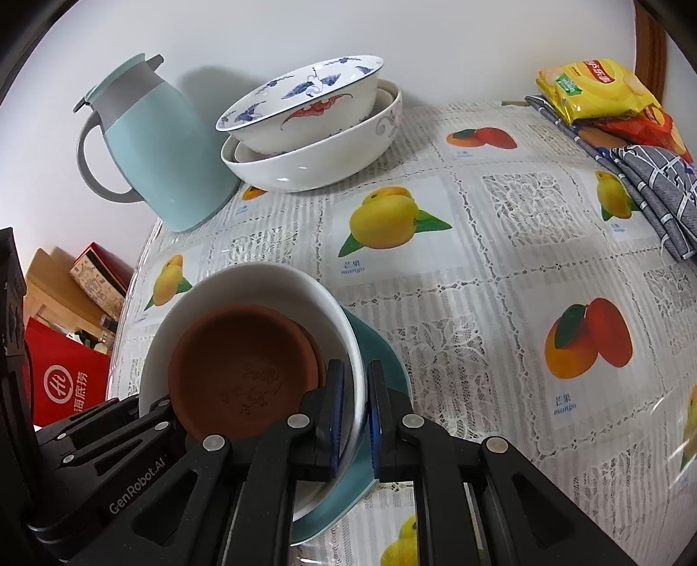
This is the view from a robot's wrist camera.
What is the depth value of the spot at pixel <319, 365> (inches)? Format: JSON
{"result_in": 4.6}

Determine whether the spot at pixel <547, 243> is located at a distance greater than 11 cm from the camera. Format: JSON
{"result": true}

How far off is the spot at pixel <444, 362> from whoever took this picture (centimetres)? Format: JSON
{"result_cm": 14.7}

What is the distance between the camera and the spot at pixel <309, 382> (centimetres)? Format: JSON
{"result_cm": 10.9}

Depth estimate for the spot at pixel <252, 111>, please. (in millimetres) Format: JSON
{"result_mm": 266}

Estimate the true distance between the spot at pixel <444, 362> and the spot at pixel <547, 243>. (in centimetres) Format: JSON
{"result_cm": 12.4}

